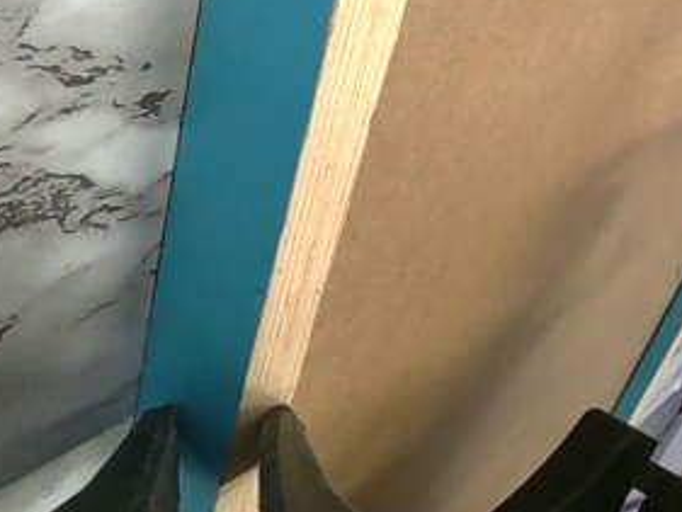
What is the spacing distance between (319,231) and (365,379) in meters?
0.075

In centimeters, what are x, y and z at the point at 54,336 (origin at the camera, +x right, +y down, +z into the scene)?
(-3.9, 1.1, 12.7)

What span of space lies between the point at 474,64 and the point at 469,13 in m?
0.012

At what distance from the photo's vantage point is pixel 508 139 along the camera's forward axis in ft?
0.632

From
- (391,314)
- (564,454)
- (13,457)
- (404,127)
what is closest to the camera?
(13,457)

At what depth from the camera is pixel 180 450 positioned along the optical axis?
0.483ft

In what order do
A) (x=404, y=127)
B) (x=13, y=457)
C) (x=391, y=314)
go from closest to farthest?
1. (x=13, y=457)
2. (x=404, y=127)
3. (x=391, y=314)

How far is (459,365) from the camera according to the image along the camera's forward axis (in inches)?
9.53

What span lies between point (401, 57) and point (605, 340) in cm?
25.0

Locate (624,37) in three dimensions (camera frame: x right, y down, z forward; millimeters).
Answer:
(62, -48, 217)

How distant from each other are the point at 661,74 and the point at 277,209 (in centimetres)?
16.4

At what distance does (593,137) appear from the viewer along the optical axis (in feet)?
0.765

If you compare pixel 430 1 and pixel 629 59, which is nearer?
pixel 430 1

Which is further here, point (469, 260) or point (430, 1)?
point (469, 260)

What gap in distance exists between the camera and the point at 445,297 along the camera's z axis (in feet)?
0.690

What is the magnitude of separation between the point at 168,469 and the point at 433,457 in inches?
6.15

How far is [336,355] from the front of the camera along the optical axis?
178 mm

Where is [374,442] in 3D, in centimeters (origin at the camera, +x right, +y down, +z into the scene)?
(0.8, 4.4, 22.1)

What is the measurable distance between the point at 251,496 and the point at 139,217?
0.053 metres

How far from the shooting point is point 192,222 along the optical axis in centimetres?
13.0

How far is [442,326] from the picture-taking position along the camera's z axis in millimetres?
218

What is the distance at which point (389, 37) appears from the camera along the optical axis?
11.7 cm

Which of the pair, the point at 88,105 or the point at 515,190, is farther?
the point at 515,190
